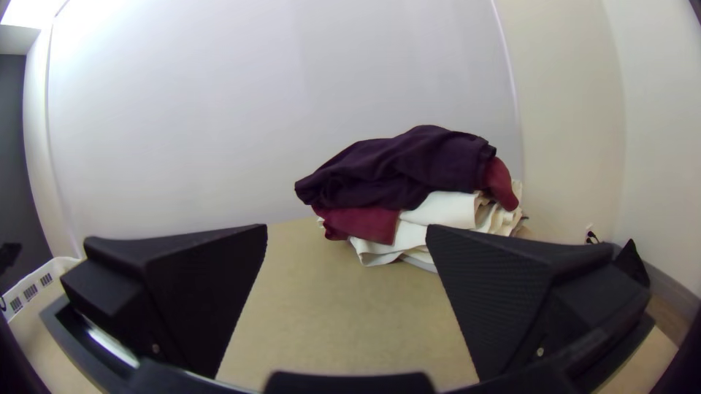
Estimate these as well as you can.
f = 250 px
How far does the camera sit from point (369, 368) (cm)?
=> About 16.7 cm
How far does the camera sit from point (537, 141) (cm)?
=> About 57.7 cm
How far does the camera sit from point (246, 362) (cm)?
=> About 18.0 cm
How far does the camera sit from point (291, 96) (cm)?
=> About 59.3 cm
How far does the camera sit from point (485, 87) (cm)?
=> About 62.4 cm
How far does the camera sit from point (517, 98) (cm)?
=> About 61.4 cm
